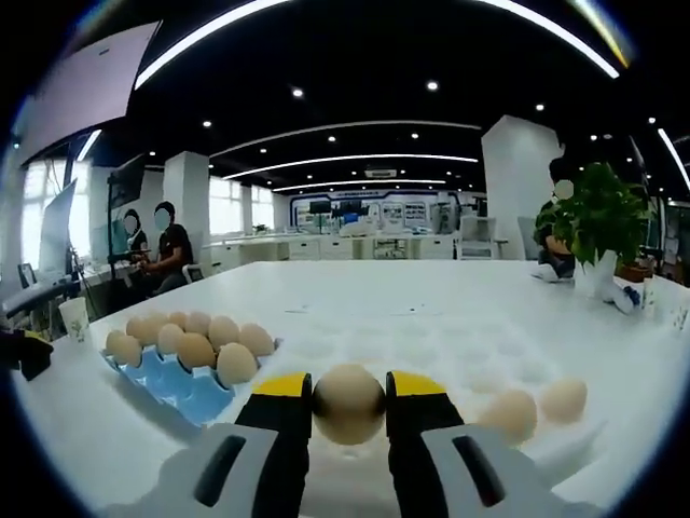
1. which one closer to camera, the point at column 408, row 237 or the point at column 171, row 180?
point at column 408, row 237
2. So how far away from us is the point at column 327, row 133 in this picture? Report lengths in feet. Just the number.
13.1
3. I need to know which of the point at column 506, row 206 and the point at column 527, row 182 is farther from the camera.
point at column 506, row 206
4. Estimate how far from the lens the point at column 176, row 259 is. Report lengths in feet. Just the number.
5.0
5. In this photo, does the point at column 344, row 190 lie less than 8 ft from the point the shot was taken from? (yes/no)
No.
6. Kindly provide the distance between the point at column 171, row 180 and the point at column 527, row 182. Report lengths in feet. Just the number.
19.3
